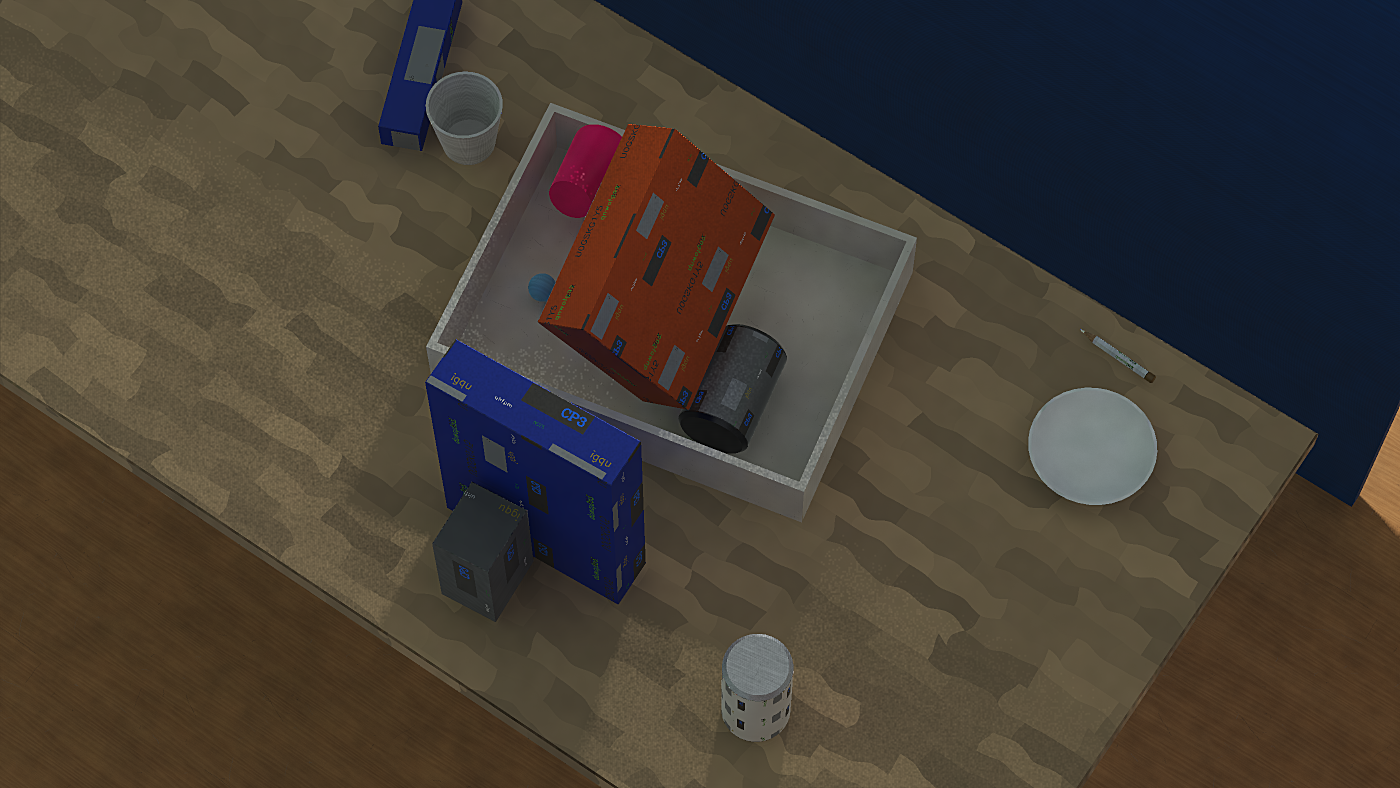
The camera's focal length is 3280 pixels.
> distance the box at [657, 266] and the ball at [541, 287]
The distance is about 0.20 meters.
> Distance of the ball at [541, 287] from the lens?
3.30 meters or so.
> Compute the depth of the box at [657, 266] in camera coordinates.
Approximately 3.14 meters.
